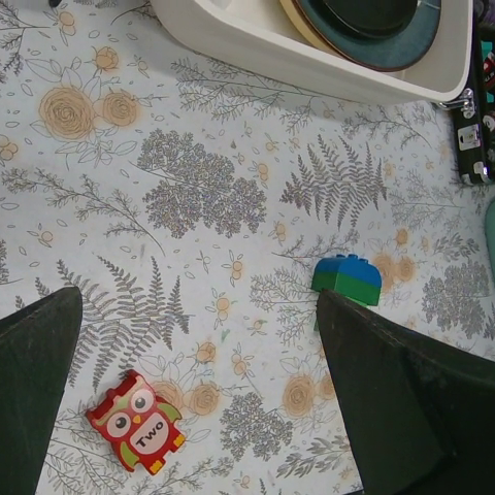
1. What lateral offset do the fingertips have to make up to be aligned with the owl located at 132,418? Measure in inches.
To line the gripper up with the owl located at 132,418, it needs to move 2.0 inches to the left.
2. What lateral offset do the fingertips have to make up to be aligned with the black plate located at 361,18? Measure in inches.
To line the gripper up with the black plate located at 361,18, it needs to move 6.1 inches to the right.
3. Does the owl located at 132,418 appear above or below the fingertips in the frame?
The owl located at 132,418 appears below the fingertips in the frame.
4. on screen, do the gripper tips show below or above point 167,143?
In the image, the gripper tips are below point 167,143.
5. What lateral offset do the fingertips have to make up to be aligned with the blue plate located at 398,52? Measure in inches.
To line the gripper up with the blue plate located at 398,52, it needs to move 7.9 inches to the right.
